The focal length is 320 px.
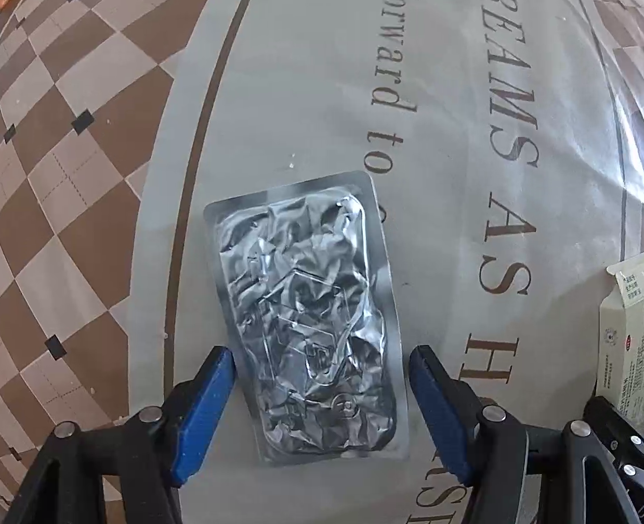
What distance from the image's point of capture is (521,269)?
0.108m

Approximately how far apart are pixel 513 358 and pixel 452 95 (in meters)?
0.108

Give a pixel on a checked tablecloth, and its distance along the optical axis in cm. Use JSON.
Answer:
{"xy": [74, 131], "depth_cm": 10.5}

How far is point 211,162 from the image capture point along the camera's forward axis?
0.344 ft

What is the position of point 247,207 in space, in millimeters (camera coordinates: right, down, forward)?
(-24, -17, 99)

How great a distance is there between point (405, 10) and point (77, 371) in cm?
21.8

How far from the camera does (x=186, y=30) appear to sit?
0.103m

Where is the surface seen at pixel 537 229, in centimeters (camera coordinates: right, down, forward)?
(8.8, -1.4, 10.8)

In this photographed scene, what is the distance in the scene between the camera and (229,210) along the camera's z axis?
0.099m

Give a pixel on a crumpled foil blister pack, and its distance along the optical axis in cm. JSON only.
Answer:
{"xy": [308, 322], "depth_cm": 10.0}

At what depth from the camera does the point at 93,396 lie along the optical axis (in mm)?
110

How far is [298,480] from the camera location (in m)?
0.108

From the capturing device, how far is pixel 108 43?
0.102 metres

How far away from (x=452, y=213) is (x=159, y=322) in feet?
0.376

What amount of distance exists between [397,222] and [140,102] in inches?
4.51

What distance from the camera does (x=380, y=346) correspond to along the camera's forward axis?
0.102m
